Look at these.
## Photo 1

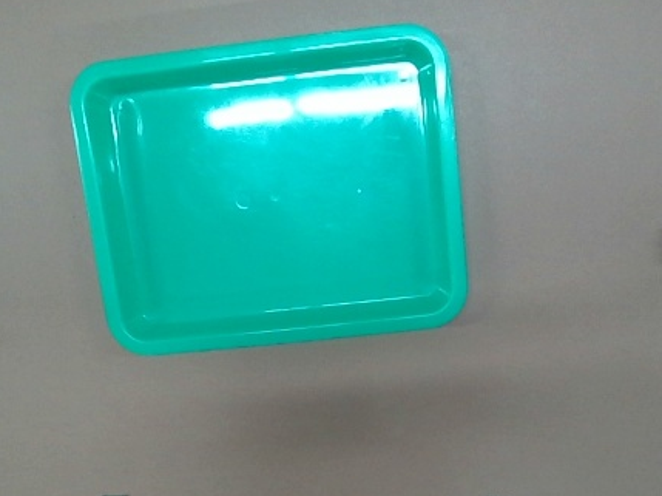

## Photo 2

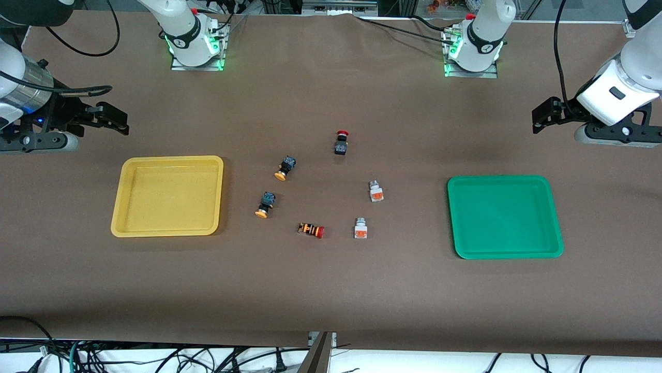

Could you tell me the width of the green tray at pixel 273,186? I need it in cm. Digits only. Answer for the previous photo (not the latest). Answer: 33.5
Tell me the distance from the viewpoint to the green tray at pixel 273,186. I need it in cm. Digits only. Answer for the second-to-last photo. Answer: 55.7
